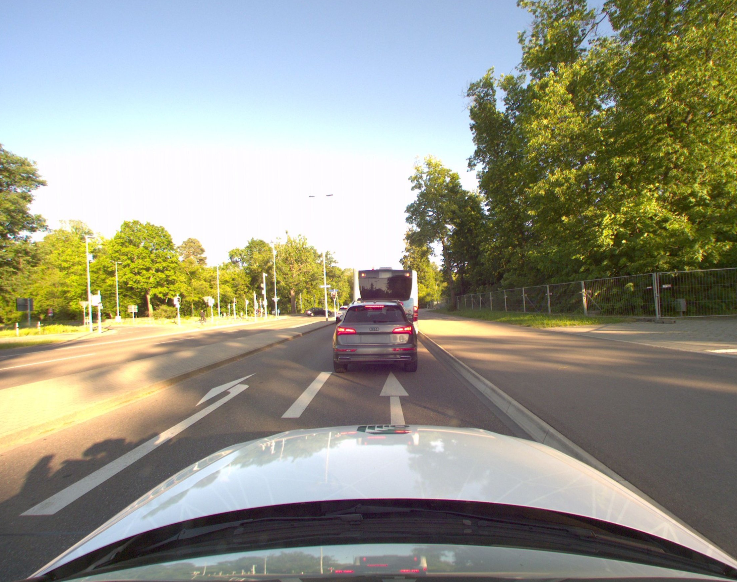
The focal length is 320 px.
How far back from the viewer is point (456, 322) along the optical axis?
20.5 metres

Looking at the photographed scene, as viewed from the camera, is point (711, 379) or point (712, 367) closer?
point (711, 379)

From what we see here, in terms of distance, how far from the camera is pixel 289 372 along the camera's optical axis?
737 cm

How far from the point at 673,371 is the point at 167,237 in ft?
271

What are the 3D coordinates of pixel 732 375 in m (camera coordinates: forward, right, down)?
(4.70, 5.59, 1.29)

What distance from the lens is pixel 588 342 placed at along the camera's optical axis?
29.0 feet

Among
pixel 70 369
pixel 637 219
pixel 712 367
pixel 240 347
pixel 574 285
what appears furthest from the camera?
pixel 574 285

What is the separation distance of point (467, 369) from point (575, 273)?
54.8 feet

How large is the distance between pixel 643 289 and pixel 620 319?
219cm

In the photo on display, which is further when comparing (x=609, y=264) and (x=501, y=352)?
(x=609, y=264)

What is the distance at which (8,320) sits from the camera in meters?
71.5

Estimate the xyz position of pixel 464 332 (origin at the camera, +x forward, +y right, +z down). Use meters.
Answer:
(13.79, 4.22, 1.79)

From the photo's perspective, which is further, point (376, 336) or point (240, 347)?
point (240, 347)

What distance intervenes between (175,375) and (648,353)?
10.1m

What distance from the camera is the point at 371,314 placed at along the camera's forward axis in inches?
267

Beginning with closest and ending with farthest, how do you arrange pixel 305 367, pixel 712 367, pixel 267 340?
pixel 712 367, pixel 305 367, pixel 267 340

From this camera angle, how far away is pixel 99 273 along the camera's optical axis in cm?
6669

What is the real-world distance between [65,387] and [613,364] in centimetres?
1026

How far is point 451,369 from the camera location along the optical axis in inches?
287

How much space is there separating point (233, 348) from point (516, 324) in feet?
42.4

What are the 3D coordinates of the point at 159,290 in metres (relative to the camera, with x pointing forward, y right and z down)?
(68.66, -43.50, 0.01)

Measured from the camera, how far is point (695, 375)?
4.86 m

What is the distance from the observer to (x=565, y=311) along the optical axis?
19959 millimetres
